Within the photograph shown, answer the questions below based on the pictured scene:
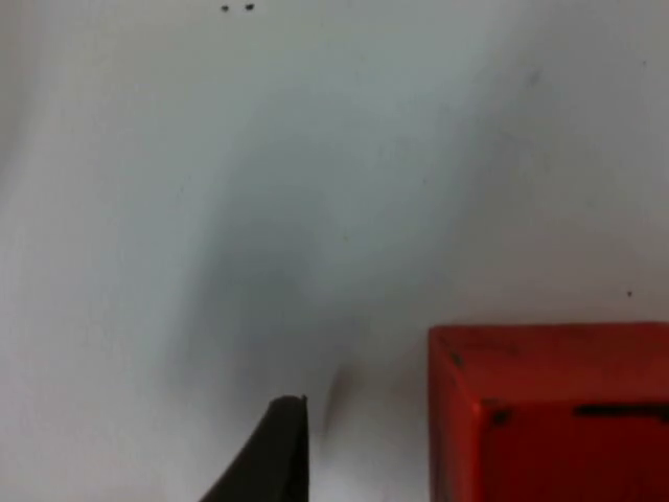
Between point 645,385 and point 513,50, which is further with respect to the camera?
point 513,50

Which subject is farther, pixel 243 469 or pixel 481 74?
pixel 481 74

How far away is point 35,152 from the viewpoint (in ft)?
0.421

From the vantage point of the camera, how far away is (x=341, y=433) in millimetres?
132

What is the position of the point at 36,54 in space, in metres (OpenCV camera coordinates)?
(-0.058, -0.042, 0.126)

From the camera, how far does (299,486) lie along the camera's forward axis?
0.318 ft

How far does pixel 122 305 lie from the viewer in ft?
0.429

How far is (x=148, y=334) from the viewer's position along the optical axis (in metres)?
0.131

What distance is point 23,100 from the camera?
0.127 meters

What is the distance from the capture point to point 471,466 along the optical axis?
0.272 feet

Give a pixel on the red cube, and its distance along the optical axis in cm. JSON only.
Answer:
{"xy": [549, 409], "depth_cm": 8.2}

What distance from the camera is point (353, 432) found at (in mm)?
132

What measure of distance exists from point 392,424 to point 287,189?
52 millimetres

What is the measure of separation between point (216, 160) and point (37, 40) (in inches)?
1.65

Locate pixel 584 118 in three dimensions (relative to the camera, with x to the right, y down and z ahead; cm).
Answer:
(4.8, -2.9, 12.4)

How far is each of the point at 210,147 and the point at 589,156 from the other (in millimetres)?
74

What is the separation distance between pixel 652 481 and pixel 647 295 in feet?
0.180

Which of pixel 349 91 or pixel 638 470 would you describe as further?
pixel 349 91
